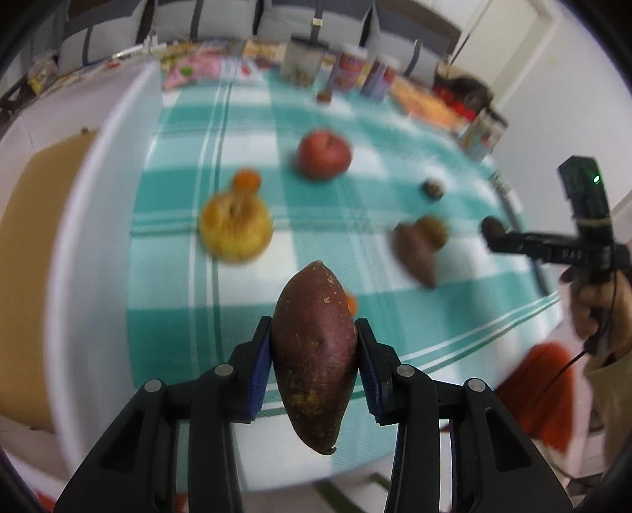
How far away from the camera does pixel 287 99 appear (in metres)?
0.394

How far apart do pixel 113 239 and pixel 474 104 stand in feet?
5.475

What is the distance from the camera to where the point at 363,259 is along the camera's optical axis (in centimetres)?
26.6

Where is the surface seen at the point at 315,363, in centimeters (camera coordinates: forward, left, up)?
(8.6, -0.1, -3.9)

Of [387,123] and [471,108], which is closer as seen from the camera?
[387,123]

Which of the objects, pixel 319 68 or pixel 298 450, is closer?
pixel 298 450

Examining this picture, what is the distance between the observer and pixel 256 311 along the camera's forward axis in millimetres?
209

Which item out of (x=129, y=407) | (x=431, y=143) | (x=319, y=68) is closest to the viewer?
(x=129, y=407)

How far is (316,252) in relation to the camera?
25.3 cm

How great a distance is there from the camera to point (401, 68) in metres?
1.023

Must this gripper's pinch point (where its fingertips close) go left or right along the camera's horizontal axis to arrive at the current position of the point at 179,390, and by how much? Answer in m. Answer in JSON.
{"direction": "left", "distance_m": 0.046}

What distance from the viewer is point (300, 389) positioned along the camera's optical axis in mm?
85

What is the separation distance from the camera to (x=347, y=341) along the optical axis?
0.306ft

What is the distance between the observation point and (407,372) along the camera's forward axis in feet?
0.247

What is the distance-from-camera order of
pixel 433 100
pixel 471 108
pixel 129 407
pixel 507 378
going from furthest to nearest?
pixel 471 108
pixel 433 100
pixel 507 378
pixel 129 407

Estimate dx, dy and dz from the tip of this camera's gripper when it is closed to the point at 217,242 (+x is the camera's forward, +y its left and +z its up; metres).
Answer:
(0.058, 0.078, 0.050)

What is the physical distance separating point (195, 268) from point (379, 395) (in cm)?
19.7

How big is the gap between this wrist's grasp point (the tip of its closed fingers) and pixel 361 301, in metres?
0.122

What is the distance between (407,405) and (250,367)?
2.15 inches

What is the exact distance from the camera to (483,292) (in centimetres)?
30.5

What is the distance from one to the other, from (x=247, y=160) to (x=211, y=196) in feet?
0.252

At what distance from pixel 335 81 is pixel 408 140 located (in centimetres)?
21.5

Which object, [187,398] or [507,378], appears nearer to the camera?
[187,398]

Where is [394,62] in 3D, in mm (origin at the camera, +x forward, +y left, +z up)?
(419, -198, 480)

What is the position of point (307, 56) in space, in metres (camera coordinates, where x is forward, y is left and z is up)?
(0.372, 0.012, 0.425)

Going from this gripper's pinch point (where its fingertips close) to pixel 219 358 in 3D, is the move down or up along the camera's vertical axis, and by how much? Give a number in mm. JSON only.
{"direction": "down", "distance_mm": 46}

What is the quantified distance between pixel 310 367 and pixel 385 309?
0.176 m
